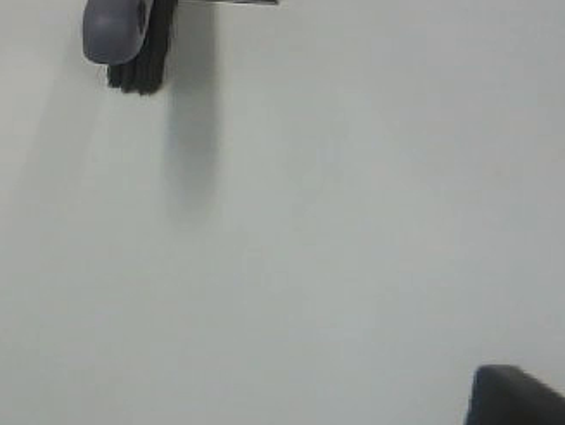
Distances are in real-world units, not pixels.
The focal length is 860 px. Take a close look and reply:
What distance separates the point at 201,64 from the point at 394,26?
0.477ft

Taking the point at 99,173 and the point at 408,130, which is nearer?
the point at 99,173

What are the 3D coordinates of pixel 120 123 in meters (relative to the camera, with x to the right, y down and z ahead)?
(-0.100, -0.055, 0.528)

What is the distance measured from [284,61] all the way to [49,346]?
268 mm

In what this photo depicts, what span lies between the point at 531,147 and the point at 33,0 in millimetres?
352

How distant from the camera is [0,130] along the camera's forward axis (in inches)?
20.16

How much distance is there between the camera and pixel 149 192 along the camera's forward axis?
19.30 inches

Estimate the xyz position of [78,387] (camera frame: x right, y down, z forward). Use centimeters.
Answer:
(-9.6, 8.3, 39.9)

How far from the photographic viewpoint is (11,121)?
51.8cm

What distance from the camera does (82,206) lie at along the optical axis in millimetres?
477

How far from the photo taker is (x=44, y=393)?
0.40 meters

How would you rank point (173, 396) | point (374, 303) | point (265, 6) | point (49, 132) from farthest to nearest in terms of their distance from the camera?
point (265, 6) → point (49, 132) → point (374, 303) → point (173, 396)

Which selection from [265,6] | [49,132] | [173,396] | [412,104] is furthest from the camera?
[265,6]

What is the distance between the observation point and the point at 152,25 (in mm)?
563

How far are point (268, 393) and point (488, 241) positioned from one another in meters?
0.16

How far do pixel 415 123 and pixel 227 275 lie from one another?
17.4 cm

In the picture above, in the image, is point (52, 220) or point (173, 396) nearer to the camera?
point (173, 396)

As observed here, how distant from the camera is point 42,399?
39.3 centimetres

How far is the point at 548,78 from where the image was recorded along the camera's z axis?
599 millimetres

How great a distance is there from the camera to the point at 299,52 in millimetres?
596

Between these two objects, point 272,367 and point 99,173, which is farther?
point 99,173

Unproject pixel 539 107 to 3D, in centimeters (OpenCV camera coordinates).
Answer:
(16.2, -6.7, 57.7)

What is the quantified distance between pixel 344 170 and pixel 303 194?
34 mm
